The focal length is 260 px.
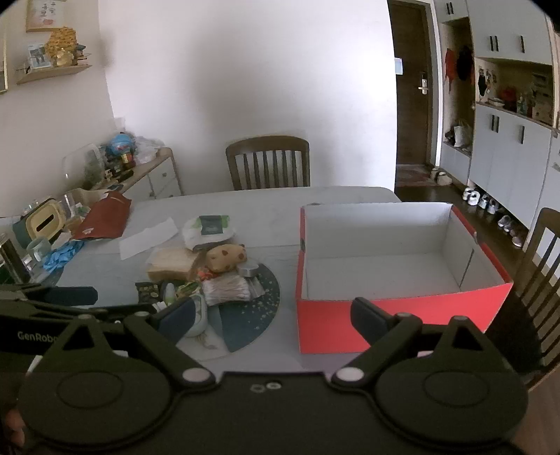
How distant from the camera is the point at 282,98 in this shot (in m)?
1.20

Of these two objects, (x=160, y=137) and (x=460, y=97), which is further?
(x=460, y=97)

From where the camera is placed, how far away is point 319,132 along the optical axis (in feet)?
4.25

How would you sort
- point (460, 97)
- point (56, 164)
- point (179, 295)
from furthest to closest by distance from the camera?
1. point (460, 97)
2. point (56, 164)
3. point (179, 295)

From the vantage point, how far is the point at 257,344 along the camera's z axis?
34.0 cm

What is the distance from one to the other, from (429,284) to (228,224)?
0.41 m

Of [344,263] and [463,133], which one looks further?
[463,133]

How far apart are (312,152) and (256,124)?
33.9 centimetres

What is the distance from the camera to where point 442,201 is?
213.2 centimetres

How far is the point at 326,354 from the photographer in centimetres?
31.4

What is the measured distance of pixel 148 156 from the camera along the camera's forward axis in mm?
1279

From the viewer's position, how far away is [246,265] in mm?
457

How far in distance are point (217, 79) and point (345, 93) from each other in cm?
67.1

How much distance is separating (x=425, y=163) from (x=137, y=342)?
3.52m

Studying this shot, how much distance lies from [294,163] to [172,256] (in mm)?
982

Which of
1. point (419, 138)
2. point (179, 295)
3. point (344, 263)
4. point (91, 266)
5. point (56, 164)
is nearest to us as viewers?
point (179, 295)

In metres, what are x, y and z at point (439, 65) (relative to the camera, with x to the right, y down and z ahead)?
(1.844, -1.932, 1.979)

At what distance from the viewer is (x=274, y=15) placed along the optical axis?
0.94 meters

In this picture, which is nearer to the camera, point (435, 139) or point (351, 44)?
point (351, 44)

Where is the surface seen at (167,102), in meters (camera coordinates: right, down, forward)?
(-0.599, -0.764, 1.224)

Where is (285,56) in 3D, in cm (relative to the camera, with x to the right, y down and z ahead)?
(5.3, -91.6, 107.1)

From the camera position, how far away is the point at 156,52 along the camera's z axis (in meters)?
1.05

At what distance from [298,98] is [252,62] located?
0.31m
